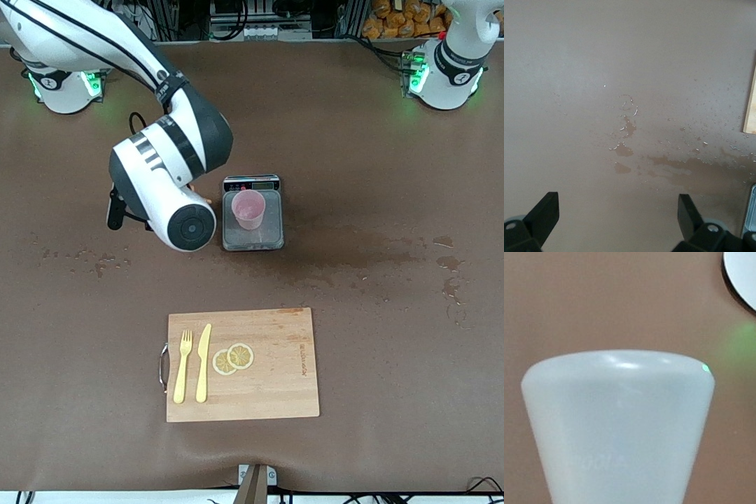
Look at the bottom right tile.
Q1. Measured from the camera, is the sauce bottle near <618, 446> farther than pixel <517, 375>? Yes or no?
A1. no

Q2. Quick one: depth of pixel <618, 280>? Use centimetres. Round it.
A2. ~51 cm

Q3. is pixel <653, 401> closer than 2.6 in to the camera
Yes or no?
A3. no

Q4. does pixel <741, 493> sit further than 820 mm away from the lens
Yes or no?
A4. no

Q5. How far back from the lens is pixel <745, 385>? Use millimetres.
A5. ~539 mm

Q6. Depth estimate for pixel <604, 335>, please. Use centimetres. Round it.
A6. ~47 cm

